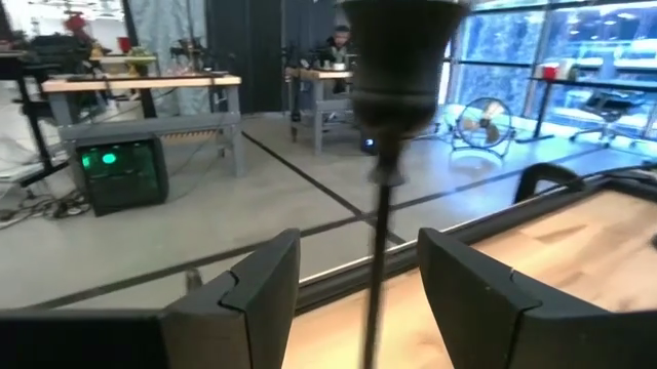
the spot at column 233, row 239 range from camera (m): 2.34
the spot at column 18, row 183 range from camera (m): 2.71
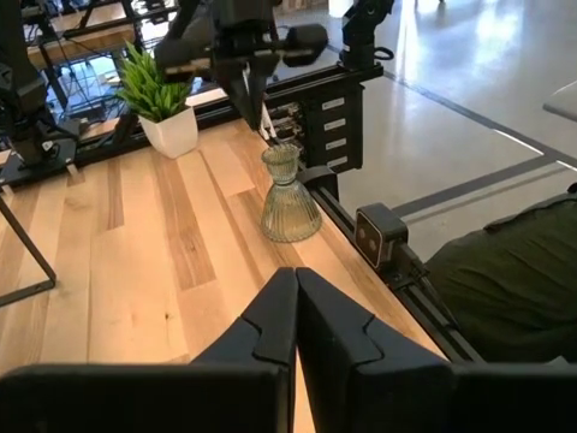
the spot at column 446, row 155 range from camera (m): 2.42
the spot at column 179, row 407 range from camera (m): 0.04
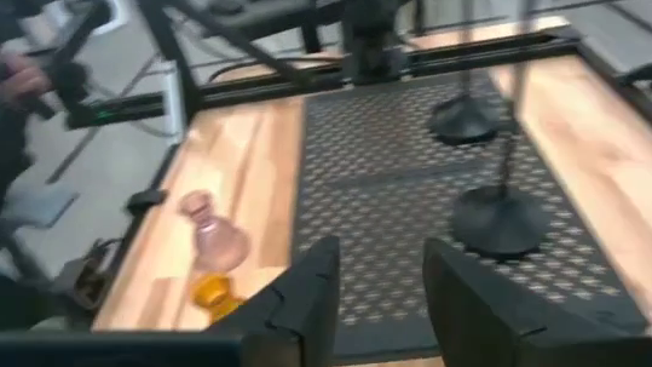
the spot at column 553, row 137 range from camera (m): 0.54
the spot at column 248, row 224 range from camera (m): 0.53
